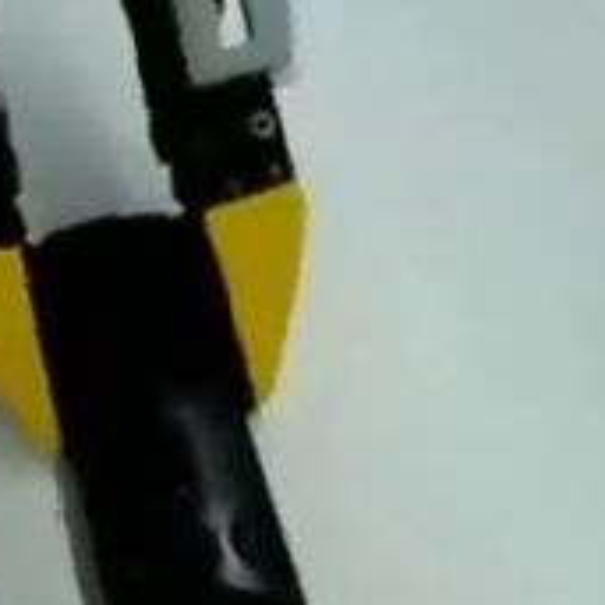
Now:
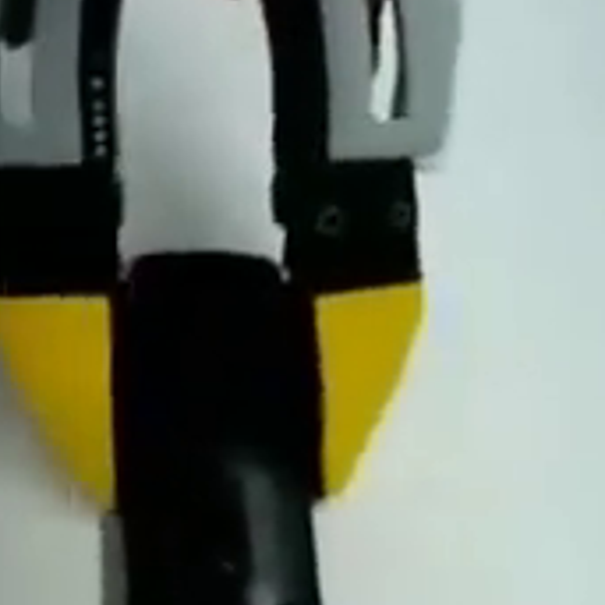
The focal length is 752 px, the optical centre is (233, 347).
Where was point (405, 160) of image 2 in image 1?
[260, 76]
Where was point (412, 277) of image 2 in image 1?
[287, 178]
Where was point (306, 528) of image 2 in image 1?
[249, 439]
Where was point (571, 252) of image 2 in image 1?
[461, 153]
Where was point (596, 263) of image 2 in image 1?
[487, 159]
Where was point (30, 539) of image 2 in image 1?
out of view
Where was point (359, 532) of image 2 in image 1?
[305, 441]
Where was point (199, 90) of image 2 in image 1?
[83, 74]
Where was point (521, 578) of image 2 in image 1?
[472, 456]
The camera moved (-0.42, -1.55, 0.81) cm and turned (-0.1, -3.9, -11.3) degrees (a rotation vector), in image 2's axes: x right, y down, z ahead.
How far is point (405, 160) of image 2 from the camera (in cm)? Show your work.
Same point in image 1: (260, 76)
Lens distortion: too large to triangulate
Depth ≈ 12.3 cm
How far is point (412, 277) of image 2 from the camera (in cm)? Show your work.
Same point in image 1: (287, 178)
Lens distortion: small
With the camera's turn undone = (287, 178) rotated by (0.1, 3.9, 11.3) degrees = (371, 194)
Disparity in y = 194 - 277 = -83 px
Pixels from centre = 194 - 347 = -153 px
Depth = (focal length * move down - pixels from centre * move ahead) / disparity = (752 * (-1.55) - (-153) * 0.81) / (-83) = (-1165.6 - (-123.93)) / (-83) = -1041.67 / (-83) = 12.6 cm
